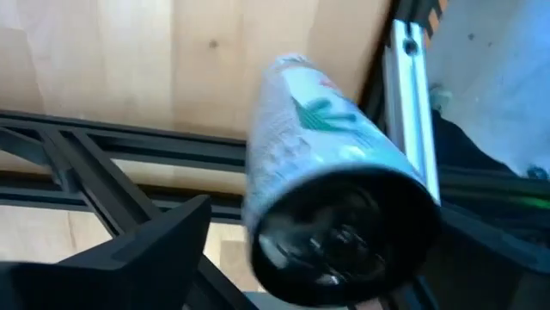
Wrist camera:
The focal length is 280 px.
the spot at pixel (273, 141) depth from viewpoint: 101 millimetres
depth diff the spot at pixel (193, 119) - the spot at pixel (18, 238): -38 millimetres
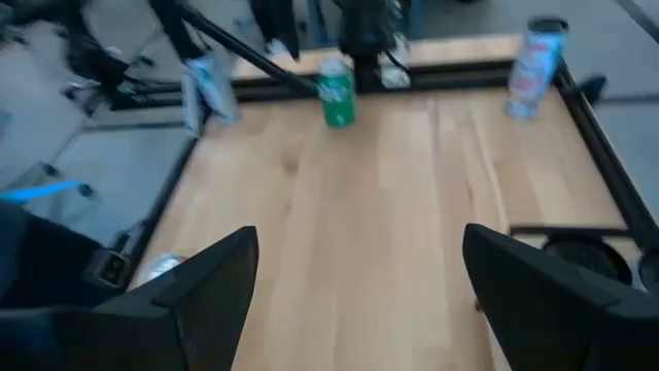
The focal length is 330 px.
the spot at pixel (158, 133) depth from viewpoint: 2160 millimetres
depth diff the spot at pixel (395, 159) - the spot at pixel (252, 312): 130 millimetres
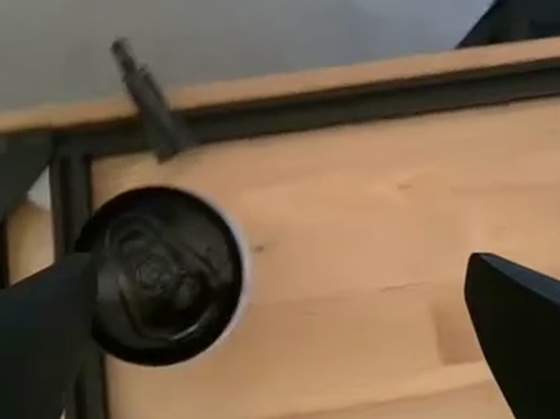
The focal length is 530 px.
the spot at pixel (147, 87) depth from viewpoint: 294 millimetres
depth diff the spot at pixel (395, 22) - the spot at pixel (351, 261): 870 millimetres
